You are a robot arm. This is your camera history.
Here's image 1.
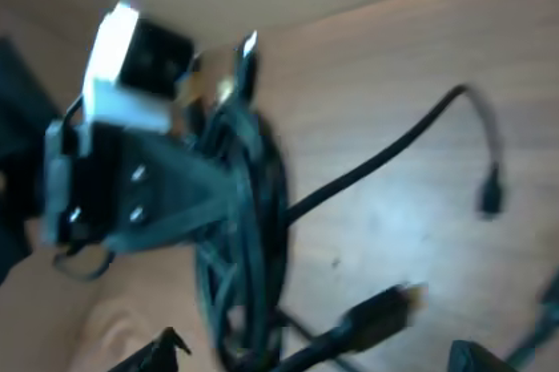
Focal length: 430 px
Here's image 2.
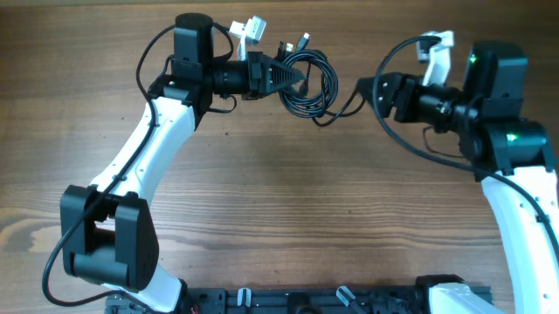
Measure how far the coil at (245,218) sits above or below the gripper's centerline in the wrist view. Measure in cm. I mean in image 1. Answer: up by 0.4
